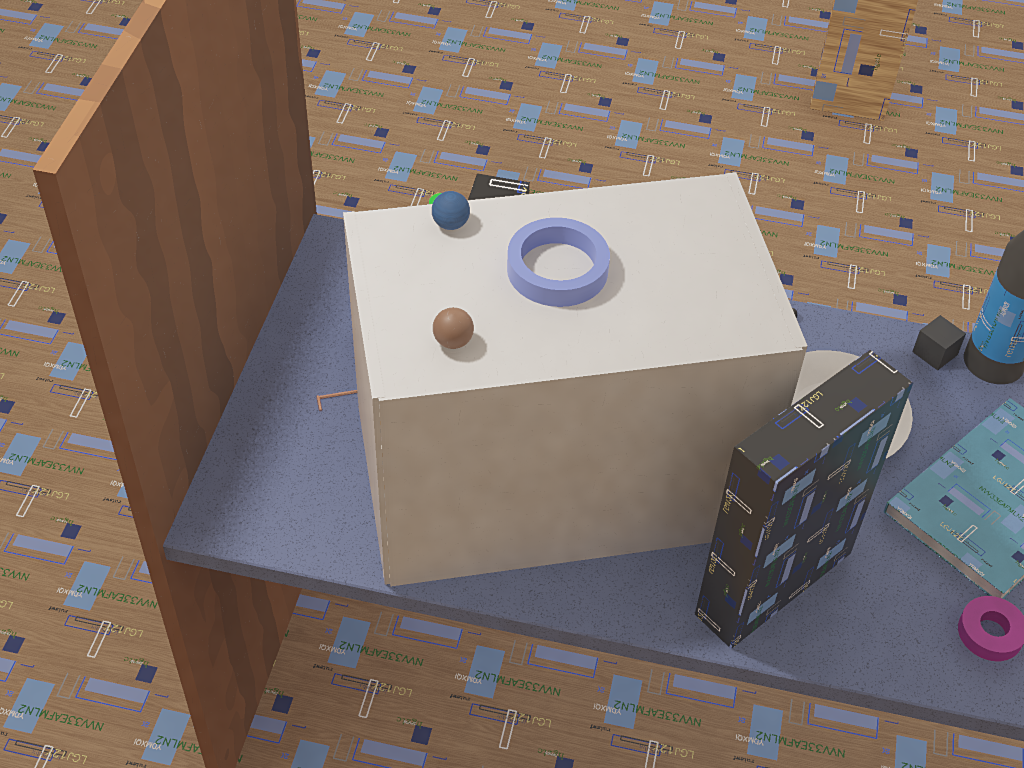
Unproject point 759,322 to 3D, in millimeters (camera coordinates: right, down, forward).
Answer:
(244, -61, 1460)

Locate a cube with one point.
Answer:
(939,342)

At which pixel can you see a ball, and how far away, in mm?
(453, 328), 1397 mm

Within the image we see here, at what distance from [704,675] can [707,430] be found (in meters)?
0.856

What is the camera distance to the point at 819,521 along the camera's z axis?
4.978 feet

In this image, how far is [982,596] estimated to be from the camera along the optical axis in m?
1.619

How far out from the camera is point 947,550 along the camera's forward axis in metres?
1.660

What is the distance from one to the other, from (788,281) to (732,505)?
1439 millimetres

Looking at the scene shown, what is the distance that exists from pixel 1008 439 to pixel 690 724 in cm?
70.9

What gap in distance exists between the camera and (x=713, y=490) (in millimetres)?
1598

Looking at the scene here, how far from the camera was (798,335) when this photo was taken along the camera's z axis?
4.756 feet

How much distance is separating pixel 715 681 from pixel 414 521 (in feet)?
2.896

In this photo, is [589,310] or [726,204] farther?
[726,204]

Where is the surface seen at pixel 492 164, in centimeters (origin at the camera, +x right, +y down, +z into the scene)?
(-3.9, -44.4, 299.9)

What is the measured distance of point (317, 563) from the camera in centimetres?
164.4

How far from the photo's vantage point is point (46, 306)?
2714mm

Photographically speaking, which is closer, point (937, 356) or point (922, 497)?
point (922, 497)

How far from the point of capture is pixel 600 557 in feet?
5.445
